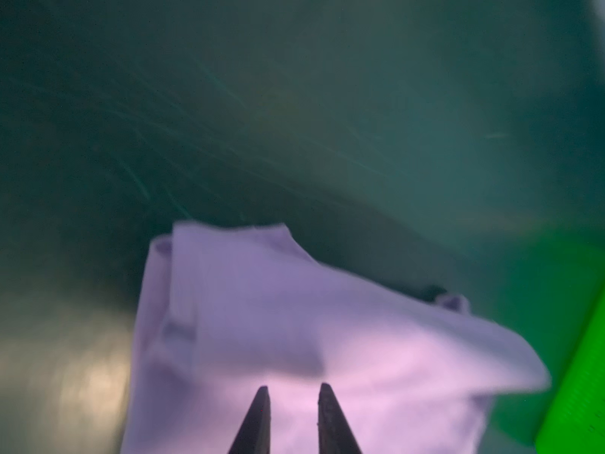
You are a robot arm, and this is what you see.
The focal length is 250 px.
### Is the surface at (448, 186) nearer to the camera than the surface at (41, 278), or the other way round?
Should be the surface at (41, 278).

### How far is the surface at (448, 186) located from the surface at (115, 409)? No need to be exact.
Around 210mm.

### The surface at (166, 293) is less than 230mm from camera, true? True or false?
True

